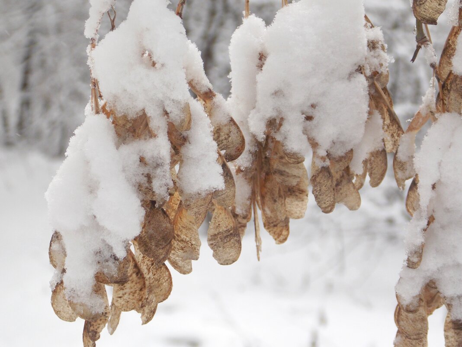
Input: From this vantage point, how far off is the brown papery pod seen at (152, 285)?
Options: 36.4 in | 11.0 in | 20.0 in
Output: 11.0 in
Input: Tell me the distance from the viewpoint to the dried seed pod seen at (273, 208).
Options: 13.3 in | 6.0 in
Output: 13.3 in
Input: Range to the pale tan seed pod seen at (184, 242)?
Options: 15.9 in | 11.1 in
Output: 11.1 in
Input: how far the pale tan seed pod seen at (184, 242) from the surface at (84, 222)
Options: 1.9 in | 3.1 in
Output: 1.9 in
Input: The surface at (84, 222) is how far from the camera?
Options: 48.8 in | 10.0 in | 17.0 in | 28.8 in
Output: 10.0 in
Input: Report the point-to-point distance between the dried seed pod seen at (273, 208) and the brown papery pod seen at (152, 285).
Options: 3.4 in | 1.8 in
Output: 3.4 in
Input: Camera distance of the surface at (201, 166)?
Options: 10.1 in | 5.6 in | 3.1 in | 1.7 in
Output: 10.1 in
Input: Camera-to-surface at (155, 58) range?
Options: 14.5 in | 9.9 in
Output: 9.9 in
